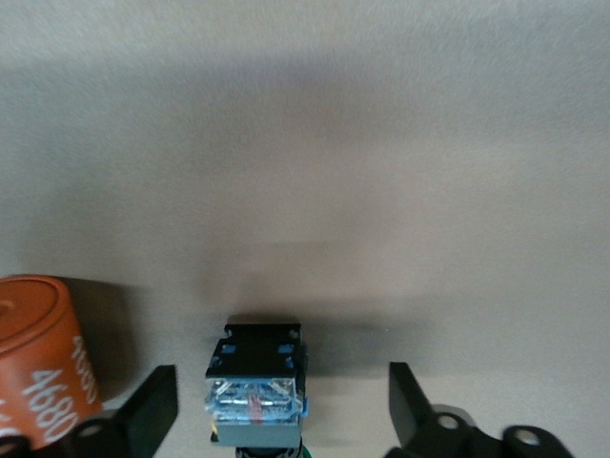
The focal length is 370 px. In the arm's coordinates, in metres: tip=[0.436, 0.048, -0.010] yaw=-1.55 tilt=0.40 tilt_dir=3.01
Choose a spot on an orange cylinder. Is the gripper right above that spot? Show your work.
Orange cylinder: at (48, 381)
Spot straight below the gripper: (284, 372)
Gap right in the image ≈ -0.080 m
Gap up in the image ≈ 0.026 m (as if seen from straight overhead; perspective puts the point's pixel below the landing spot)
Image right, in the arm's axes = (cos(yaw), sin(yaw)) = (cos(-1.55), sin(-1.55)) = (0.021, -1.000)
Image up, in the arm's axes = (-sin(yaw), cos(yaw)) = (1.000, 0.021)
Move = gap right * image right + gap up * image up = -0.080 * (0.021, -1.000) + 0.026 * (1.000, 0.021) = (0.024, 0.081) m
Goal = tip + move = (0.436, 0.048) + (0.024, 0.081) = (0.460, 0.129) m
Distance to move = sqrt(0.024^2 + 0.081^2) = 0.084 m
Lined up (within 0.02 m)? 0.084 >= 0.02, so no
